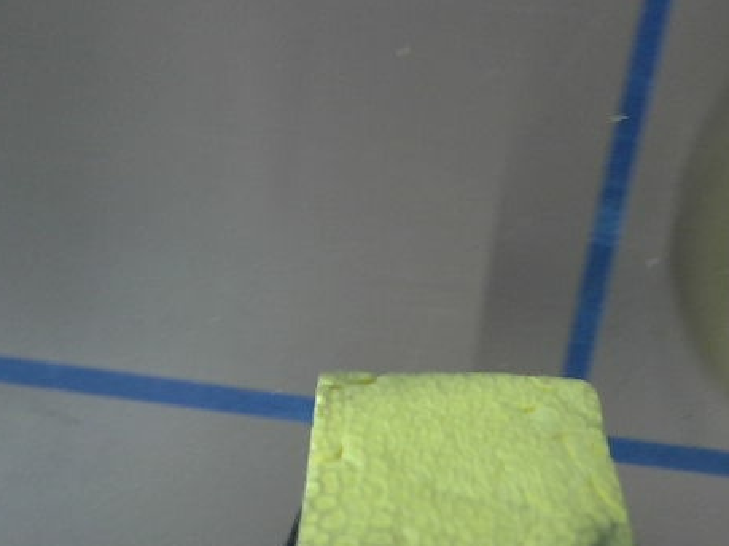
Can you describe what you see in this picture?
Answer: A yellow, foam-like block with a bumpy texture sits at the bottom of the view, above a grey surface marked with blue lines, with part of a blurry, rounded pale object at the right edge.
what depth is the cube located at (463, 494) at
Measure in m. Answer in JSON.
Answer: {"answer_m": 0.126}
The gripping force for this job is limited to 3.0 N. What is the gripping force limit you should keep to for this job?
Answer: The gripping force limit is 3.0 N.
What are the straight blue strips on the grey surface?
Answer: They look like strips of blue tape marking lines on the surface.
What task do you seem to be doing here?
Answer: I seem to be handling a yellow foam-like block over a marked work surface, though the exact goal isn't clear.
